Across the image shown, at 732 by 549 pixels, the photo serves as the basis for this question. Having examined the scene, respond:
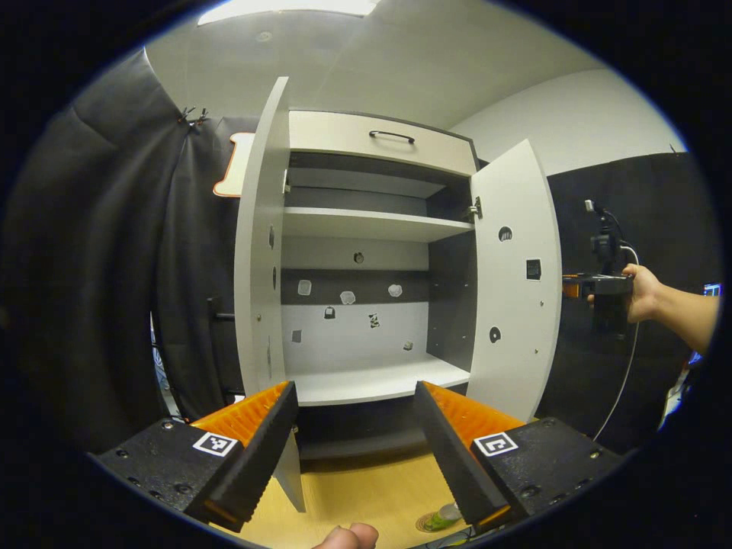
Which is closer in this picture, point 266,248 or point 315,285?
point 266,248

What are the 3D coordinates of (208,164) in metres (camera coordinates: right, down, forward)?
(-0.552, -0.449, 0.648)

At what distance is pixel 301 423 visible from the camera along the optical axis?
0.582 metres

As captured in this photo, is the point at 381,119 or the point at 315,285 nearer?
the point at 381,119

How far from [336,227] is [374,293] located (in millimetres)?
268

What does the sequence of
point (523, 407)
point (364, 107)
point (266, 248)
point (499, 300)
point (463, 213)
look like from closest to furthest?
point (266, 248), point (523, 407), point (499, 300), point (463, 213), point (364, 107)

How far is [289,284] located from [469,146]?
2.303 ft

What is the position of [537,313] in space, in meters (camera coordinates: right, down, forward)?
(0.319, 0.080, 0.366)

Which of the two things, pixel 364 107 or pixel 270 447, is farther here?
pixel 364 107

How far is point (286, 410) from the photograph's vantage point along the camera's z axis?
0.381 ft

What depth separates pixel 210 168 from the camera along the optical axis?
652 mm

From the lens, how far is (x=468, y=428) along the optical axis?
8.2 centimetres

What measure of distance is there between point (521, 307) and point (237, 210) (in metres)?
0.840

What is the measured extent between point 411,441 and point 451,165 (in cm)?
83.2

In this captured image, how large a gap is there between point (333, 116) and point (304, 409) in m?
0.962

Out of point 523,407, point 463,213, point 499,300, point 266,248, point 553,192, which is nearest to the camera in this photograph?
point 266,248

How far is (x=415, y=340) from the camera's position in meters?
0.789

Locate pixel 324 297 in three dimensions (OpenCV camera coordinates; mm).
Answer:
(-122, 78, 705)

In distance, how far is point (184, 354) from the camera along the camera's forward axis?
1.955ft

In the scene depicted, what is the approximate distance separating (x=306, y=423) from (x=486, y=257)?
718 millimetres

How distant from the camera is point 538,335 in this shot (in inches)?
14.00

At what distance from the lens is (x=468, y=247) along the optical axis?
0.604 m

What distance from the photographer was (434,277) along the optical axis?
30.41 inches
